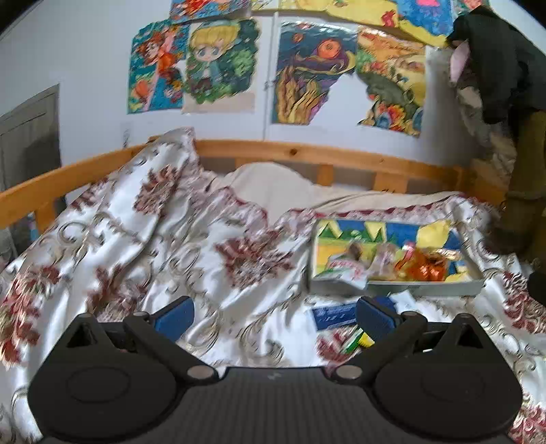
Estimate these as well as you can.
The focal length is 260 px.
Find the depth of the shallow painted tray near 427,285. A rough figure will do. Around 37 centimetres.
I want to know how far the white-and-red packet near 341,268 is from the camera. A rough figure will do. Roughly 41 centimetres.
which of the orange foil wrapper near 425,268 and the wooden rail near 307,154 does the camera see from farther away The wooden rail, it's more distant.
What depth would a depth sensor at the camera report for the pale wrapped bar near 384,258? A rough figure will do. Maybe 43 centimetres.
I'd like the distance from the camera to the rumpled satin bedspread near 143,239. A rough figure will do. I'd say 39 centimetres.
